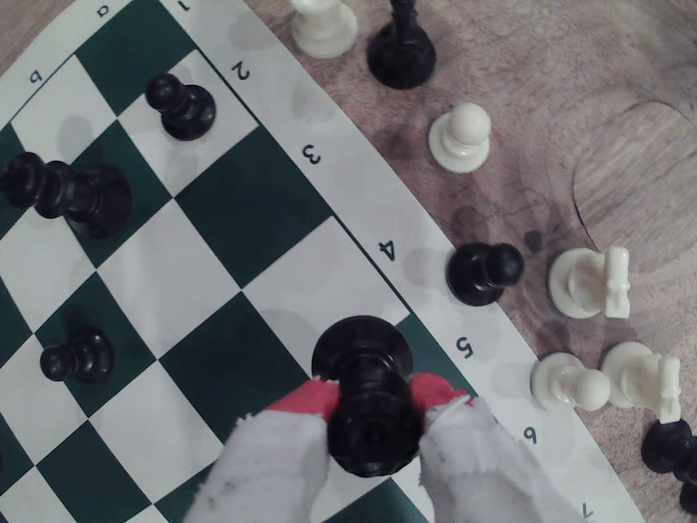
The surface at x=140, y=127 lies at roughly 188 millimeters from the camera.
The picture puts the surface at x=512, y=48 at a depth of 182 millimeters.
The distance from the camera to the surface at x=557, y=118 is 181 millimeters.
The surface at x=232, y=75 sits 186 millimeters from the camera.
